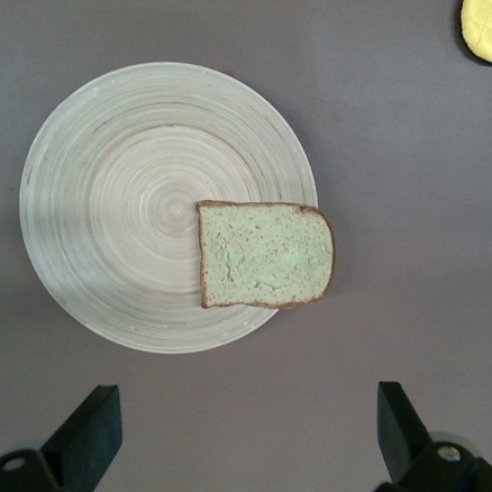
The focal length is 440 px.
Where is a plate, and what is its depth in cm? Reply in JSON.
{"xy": [154, 138], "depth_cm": 45.5}
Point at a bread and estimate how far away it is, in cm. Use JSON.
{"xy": [269, 251], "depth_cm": 45.1}
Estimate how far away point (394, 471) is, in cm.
12.7
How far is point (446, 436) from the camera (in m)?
0.57
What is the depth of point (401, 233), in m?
0.52
